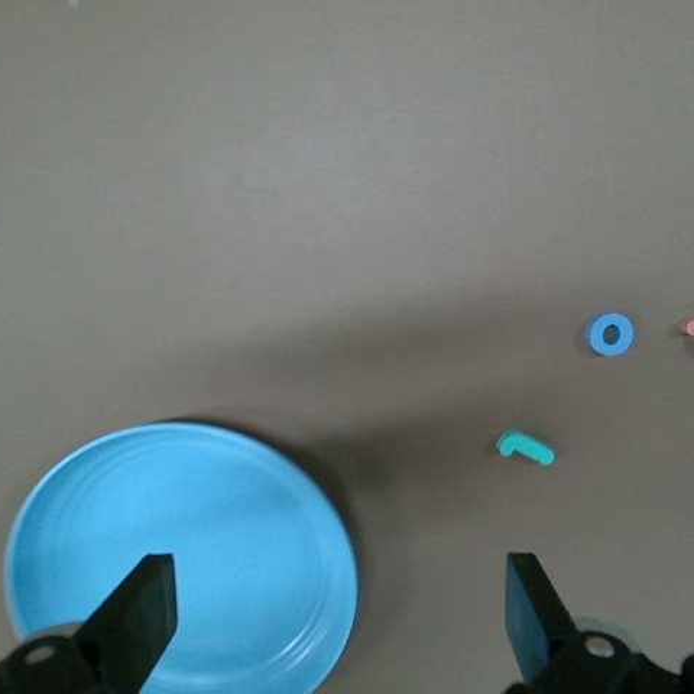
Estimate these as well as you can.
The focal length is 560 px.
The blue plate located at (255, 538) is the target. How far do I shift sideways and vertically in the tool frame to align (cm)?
6.2 cm left, then 6.1 cm down

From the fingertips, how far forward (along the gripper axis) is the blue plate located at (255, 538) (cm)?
16.1 cm

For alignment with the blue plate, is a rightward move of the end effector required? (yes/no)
No

